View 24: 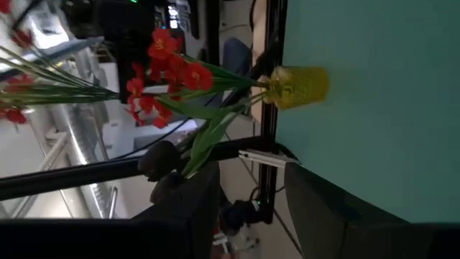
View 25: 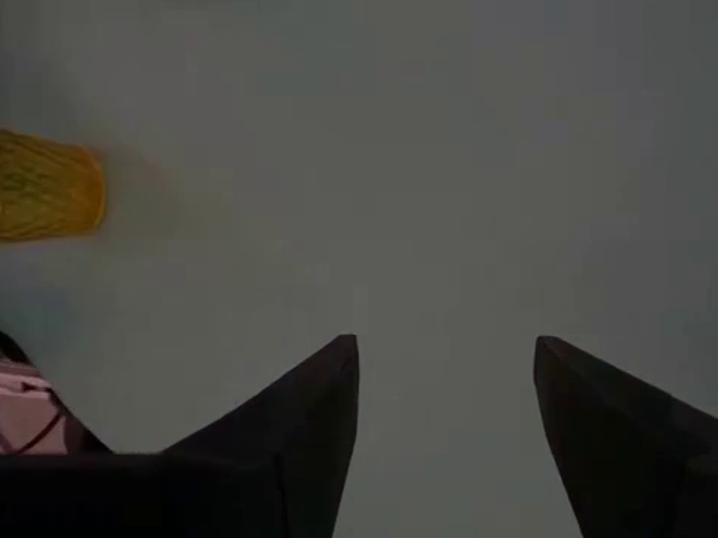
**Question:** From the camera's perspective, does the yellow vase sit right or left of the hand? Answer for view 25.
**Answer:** Left

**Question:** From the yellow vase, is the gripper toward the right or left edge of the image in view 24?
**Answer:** Left

